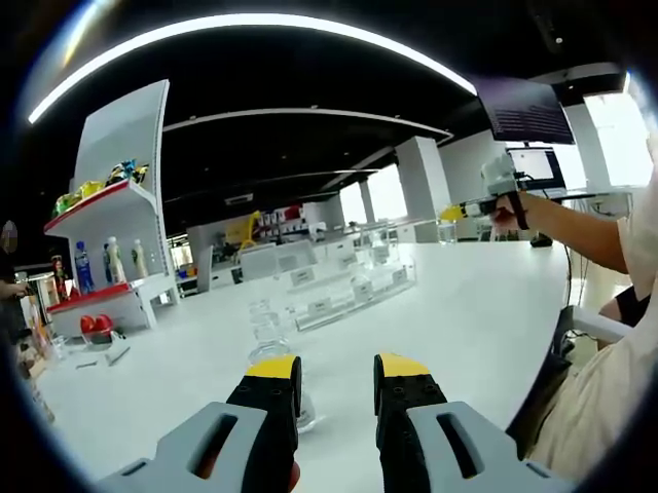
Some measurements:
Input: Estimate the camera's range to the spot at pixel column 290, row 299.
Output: 43 centimeters or so.
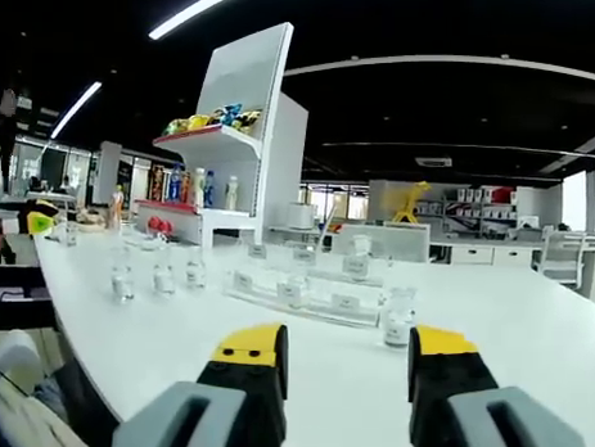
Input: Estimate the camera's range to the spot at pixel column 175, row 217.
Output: 118 centimeters or so.
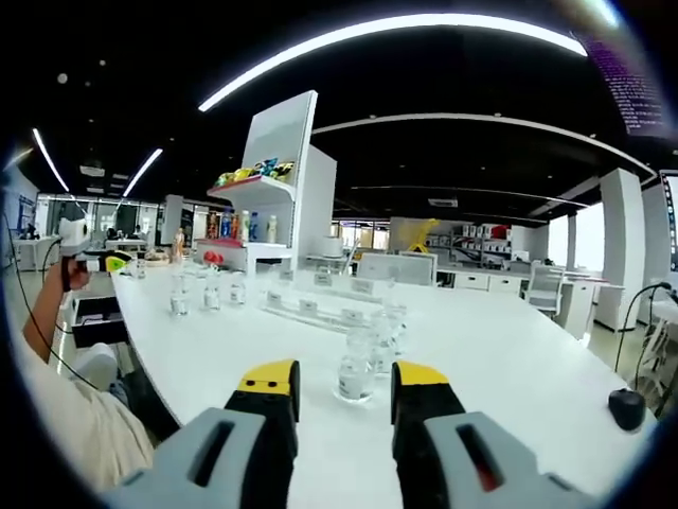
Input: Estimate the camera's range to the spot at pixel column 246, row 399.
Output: 6 centimeters or so.
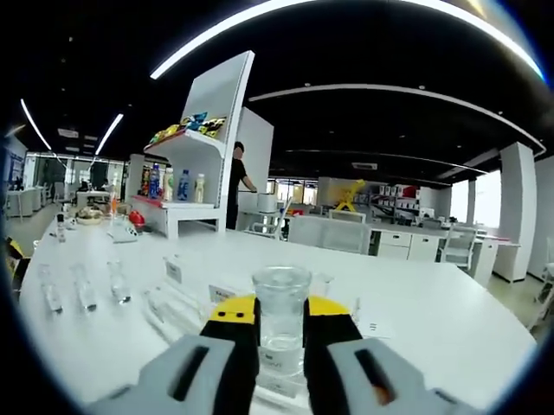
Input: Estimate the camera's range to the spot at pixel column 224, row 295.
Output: 21 centimeters or so.
